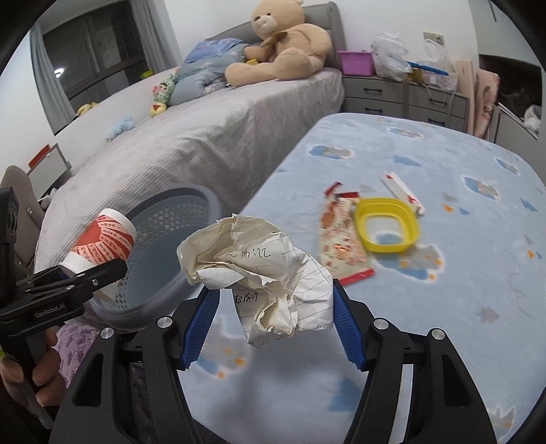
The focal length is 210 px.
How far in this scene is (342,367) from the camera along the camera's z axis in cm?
13.2

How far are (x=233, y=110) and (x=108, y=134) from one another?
1.486 metres

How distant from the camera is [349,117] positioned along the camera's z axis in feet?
1.581

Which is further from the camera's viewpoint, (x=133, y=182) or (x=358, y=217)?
(x=133, y=182)

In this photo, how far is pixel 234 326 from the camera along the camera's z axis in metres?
0.176

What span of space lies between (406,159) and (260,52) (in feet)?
5.074

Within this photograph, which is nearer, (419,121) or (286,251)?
(286,251)

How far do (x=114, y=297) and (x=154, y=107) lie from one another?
1.782 metres

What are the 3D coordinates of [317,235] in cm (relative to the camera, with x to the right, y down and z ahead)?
(4.9, 0.7, 23.0)

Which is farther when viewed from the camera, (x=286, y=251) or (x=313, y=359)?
(x=313, y=359)

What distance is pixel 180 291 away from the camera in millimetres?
198

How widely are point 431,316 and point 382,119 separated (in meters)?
0.503

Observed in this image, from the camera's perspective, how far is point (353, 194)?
234 mm

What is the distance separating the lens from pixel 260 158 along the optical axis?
0.698 metres

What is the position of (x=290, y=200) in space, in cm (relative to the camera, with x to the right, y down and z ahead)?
(2.4, -3.9, 28.3)

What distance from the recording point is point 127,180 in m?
0.376

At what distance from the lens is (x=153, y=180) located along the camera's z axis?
1.356 ft

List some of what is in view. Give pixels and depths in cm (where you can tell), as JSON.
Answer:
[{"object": "yellow ring lid", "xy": [385, 225]}, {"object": "red snack wrapper", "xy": [341, 246], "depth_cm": 19.1}, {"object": "cup", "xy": [102, 239], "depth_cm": 14.6}, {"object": "blue patterned tablecloth", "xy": [443, 308], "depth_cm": 13.6}]
